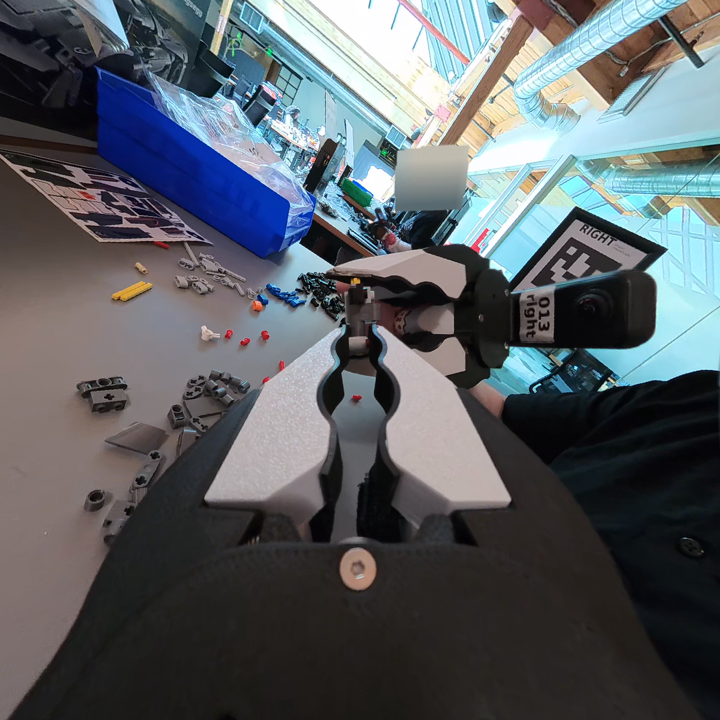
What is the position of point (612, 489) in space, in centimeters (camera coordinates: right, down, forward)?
(23.9, 12.3, 28.6)

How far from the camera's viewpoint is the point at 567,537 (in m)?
0.057

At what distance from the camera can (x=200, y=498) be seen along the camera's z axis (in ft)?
0.209

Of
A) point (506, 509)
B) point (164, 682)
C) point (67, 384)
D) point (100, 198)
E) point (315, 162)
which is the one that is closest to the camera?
point (164, 682)

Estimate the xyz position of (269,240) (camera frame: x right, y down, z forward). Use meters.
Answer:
(-0.142, -0.187, 0.475)

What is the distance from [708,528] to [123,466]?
15.65 inches

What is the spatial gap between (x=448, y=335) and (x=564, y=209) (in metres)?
4.876

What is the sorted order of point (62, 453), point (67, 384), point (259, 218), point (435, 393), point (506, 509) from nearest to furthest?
point (506, 509) → point (435, 393) → point (62, 453) → point (67, 384) → point (259, 218)

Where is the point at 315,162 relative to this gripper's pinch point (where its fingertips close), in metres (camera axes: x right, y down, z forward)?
(-0.250, -1.097, 1.547)

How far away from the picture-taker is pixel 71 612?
0.395ft

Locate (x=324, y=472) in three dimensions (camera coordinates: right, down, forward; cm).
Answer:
(-0.8, 2.6, 6.9)

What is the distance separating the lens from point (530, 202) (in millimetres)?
3777

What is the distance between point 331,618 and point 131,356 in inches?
9.70

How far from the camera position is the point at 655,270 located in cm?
328.2

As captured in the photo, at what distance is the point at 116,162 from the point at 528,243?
15.377ft

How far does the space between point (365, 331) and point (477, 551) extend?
0.107m

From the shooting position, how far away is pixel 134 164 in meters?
0.438

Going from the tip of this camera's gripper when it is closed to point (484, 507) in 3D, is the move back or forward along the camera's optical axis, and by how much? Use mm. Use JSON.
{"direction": "back", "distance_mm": 89}

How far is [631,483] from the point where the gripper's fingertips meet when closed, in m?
0.310

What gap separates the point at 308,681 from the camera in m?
0.039

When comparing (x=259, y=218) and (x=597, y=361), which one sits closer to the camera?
(x=259, y=218)

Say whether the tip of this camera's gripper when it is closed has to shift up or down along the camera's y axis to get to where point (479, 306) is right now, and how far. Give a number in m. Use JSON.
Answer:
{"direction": "up", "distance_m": 0.022}

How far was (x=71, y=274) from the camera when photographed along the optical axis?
0.811 feet

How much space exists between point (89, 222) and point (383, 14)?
657.5 centimetres

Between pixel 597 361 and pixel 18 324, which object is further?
pixel 597 361

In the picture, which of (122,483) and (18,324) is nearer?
(122,483)

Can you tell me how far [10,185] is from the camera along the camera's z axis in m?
0.286
